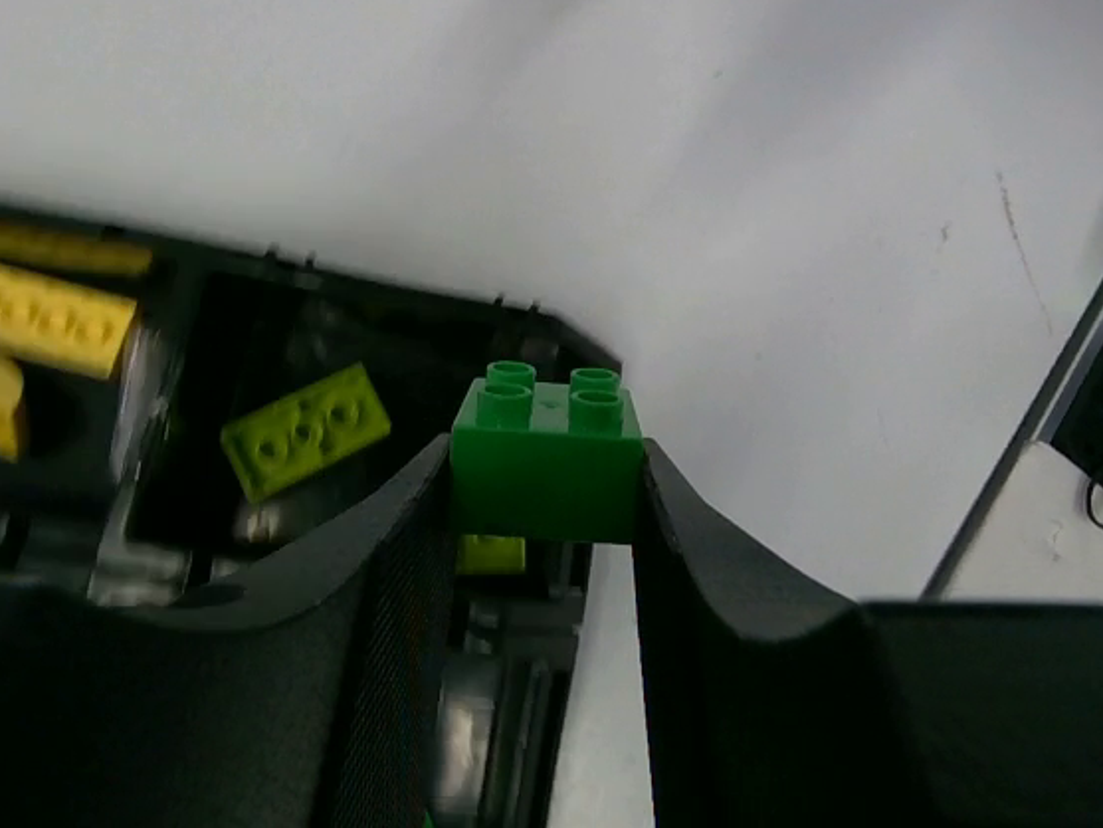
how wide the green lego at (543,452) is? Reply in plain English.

Best guess: 3.2 centimetres.

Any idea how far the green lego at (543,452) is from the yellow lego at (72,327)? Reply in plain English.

Just about 28.8 centimetres.

